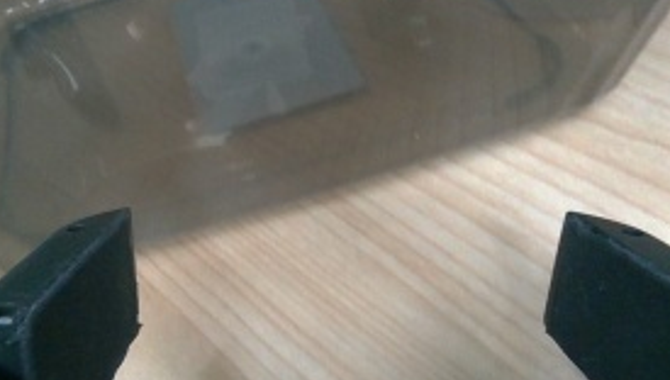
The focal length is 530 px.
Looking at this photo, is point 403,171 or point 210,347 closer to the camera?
point 210,347

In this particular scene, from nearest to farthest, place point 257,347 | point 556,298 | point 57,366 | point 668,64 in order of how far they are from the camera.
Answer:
point 57,366 → point 556,298 → point 257,347 → point 668,64

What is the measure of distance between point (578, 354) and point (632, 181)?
0.071 meters

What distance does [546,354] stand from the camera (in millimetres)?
116

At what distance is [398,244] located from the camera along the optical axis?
133 mm

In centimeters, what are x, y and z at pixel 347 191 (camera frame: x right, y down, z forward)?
(0.3, 0.1, 14.3)

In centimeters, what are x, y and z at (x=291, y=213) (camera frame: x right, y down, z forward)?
(-1.2, 0.6, 14.0)

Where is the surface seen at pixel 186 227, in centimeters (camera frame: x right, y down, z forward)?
(-4.0, 1.0, 13.8)

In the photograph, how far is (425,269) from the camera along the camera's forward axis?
0.129 metres

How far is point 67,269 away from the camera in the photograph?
67 mm

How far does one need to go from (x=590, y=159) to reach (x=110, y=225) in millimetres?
122

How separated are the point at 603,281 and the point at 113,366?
75 mm

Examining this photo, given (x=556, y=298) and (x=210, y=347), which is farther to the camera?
(x=210, y=347)

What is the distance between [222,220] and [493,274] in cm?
6.9

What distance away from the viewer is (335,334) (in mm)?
120

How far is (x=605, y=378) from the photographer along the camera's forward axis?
80 millimetres

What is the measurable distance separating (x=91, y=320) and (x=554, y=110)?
0.133 metres

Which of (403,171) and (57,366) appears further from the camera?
(403,171)

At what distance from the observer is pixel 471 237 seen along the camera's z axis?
0.437 feet

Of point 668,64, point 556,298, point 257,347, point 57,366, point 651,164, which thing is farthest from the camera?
point 668,64

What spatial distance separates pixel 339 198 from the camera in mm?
142

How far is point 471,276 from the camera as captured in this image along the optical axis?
127mm

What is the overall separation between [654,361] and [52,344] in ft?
0.252
